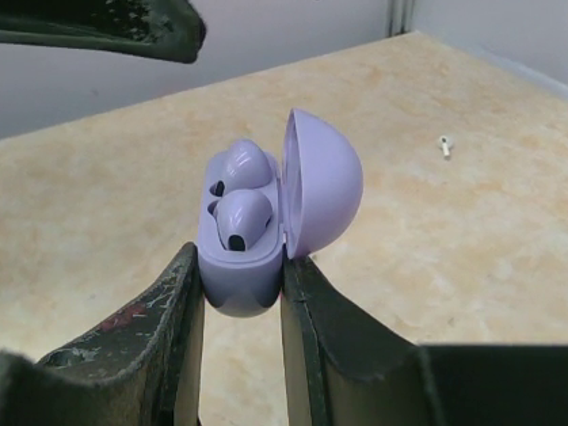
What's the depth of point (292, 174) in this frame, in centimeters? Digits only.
12
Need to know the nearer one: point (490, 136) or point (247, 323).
point (247, 323)
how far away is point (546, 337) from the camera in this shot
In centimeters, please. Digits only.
40
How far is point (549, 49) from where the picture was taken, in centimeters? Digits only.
69
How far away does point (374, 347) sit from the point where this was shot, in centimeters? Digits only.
8
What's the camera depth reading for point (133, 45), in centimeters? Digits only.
13
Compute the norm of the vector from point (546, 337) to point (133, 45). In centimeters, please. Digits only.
38
